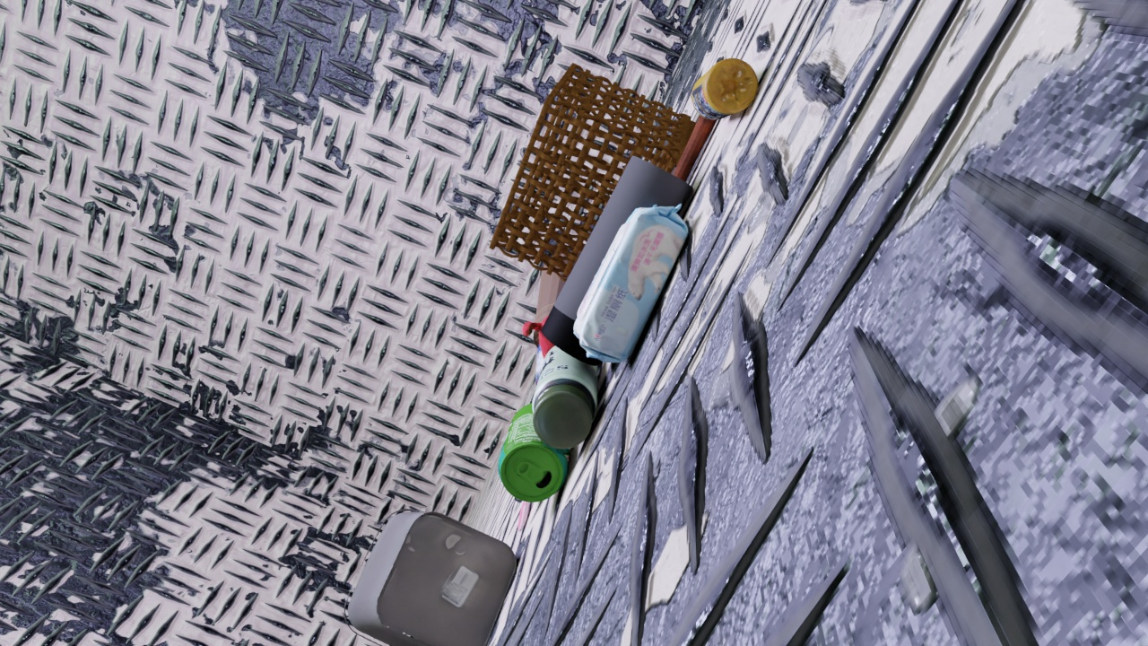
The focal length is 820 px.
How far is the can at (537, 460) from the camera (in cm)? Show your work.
Opposite edges: (531, 404), (531, 502)
Real span across the view ≈ 12.2 cm
Apparent span = 502 - 404 = 98 px
Distance = focal length · real span / apparent span = 820 · 12.2 / 98 = 102.1 cm
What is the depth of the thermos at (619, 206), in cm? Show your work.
Opposite edges: (663, 170), (565, 353)
Real span across the view ≈ 24.9 cm
Apparent span = √((663 - 565)² + (353 - 170)²) = 208 px
Distance = focal length · real span / apparent span = 820 · 24.9 / 208 = 98.2 cm
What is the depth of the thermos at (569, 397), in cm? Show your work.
Opposite edges: (574, 357), (553, 447)
Real span across the view ≈ 11.3 cm
Apparent span = √((574 - 553)² + (447 - 357)²) = 92 px
Distance = focal length · real span / apparent span = 820 · 11.3 / 92 = 100.7 cm
